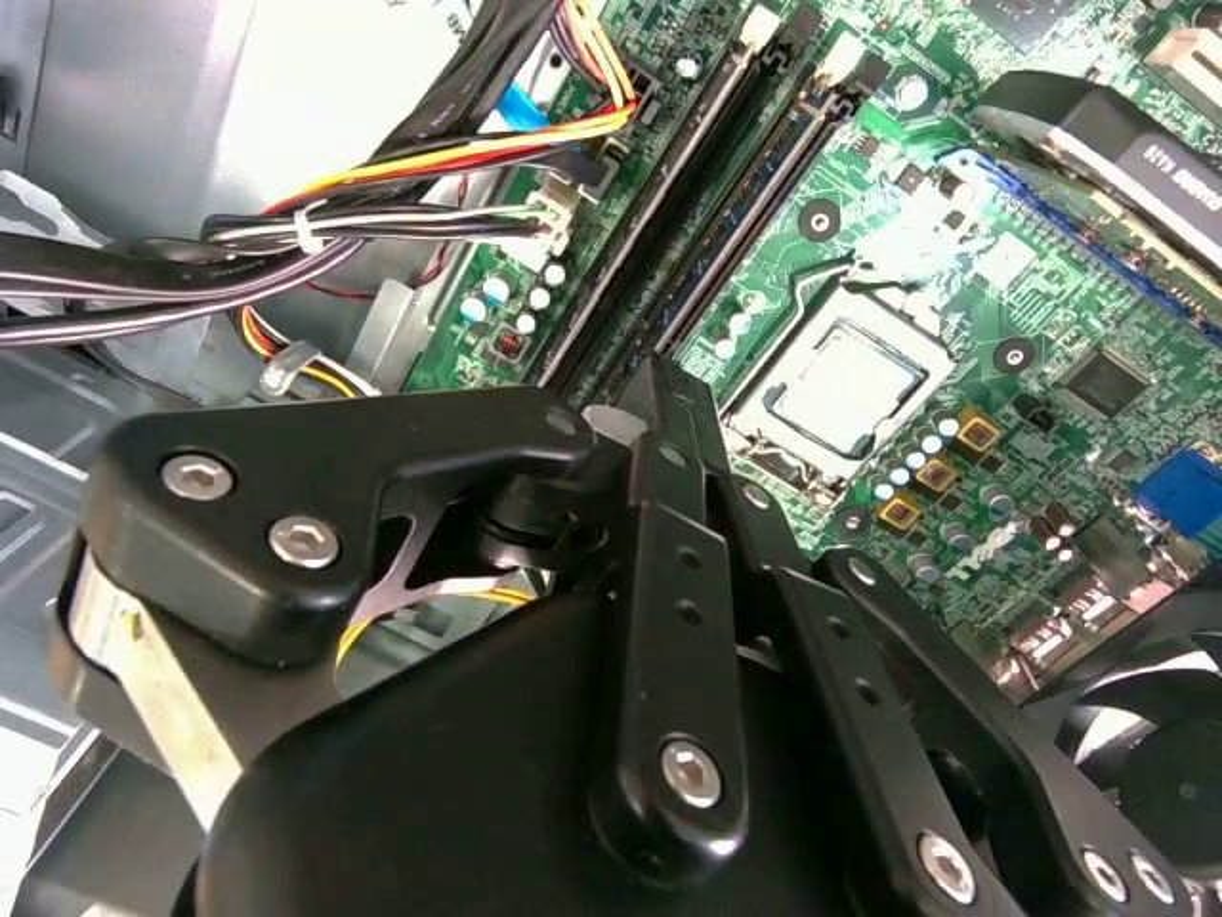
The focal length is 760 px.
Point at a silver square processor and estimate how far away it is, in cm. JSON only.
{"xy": [860, 367], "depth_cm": 23.1}
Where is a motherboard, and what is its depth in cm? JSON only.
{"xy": [919, 228], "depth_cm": 21.4}
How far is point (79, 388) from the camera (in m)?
0.252
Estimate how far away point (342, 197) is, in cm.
17.2
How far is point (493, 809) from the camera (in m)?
0.062
